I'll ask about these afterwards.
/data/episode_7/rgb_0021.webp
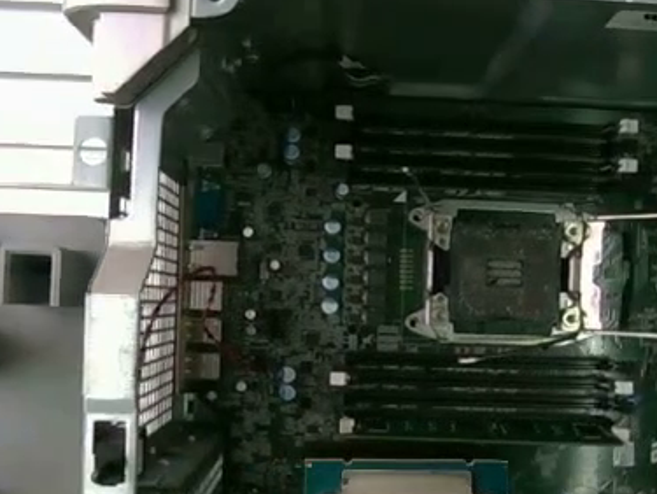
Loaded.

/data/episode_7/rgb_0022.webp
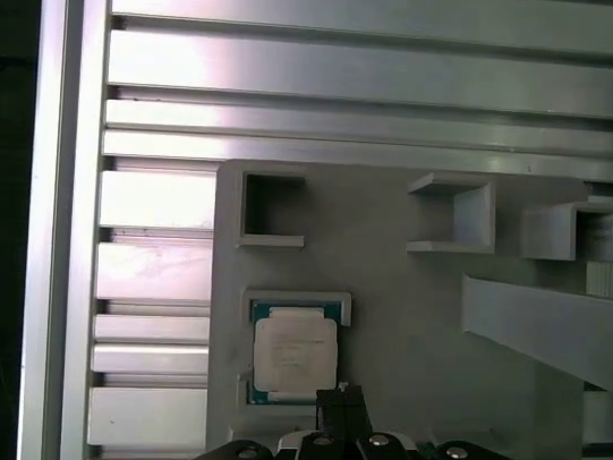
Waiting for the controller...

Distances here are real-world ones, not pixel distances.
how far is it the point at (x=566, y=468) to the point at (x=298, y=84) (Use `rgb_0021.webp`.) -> roughly 9.6 in
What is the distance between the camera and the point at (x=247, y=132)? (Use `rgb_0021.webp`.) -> Roughly 14.6 in from the viewpoint.
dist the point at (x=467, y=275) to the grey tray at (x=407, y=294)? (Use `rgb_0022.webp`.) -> They're about 1.4 in apart.
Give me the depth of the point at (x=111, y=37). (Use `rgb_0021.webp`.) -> Approximately 8.9 in.
